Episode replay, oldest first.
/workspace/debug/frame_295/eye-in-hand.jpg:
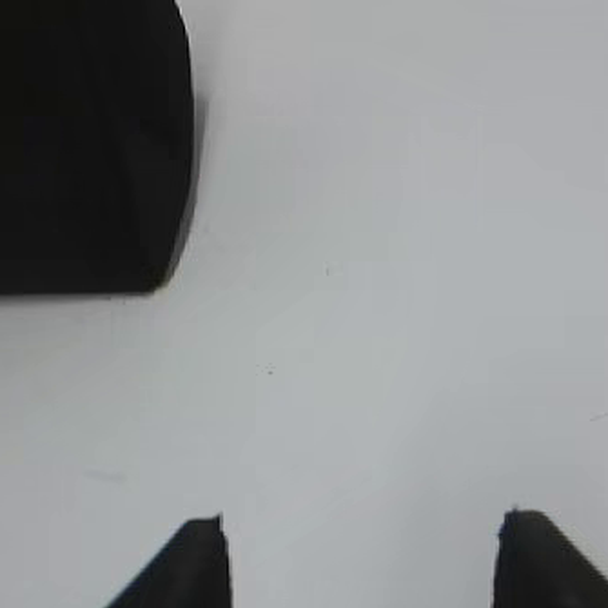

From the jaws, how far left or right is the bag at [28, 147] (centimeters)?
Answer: That's 13.0 centimetres left.
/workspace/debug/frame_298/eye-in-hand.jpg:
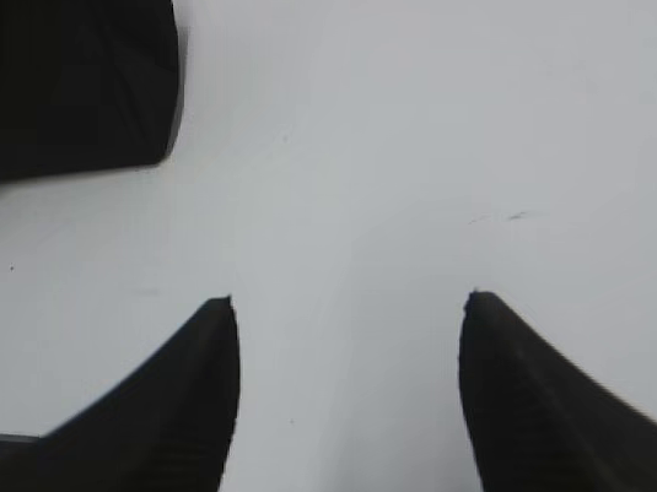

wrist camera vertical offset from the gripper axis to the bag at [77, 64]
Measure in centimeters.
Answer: Offset is 1.0 centimetres up.
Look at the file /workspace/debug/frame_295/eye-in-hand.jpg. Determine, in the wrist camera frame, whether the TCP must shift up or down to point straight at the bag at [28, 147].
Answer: The gripper should go up.
